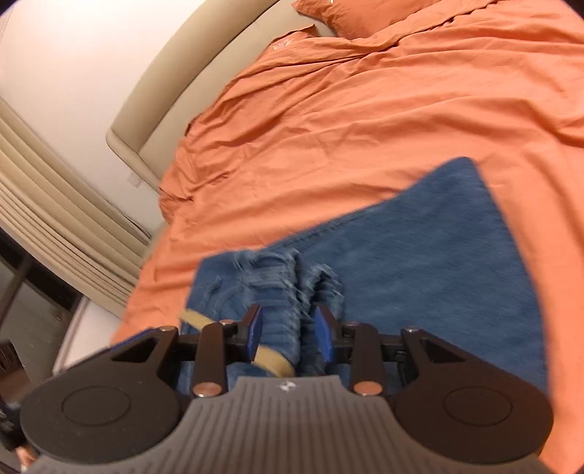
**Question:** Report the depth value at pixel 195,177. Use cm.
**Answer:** Its depth is about 89 centimetres.

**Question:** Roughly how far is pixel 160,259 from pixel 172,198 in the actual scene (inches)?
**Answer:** Best guess: 13 inches.

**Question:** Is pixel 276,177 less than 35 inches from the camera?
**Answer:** yes

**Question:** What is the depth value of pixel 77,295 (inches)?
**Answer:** Estimated at 52 inches.

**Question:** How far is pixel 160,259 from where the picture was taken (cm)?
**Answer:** I'd estimate 77 centimetres.

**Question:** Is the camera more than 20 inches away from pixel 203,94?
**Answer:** yes

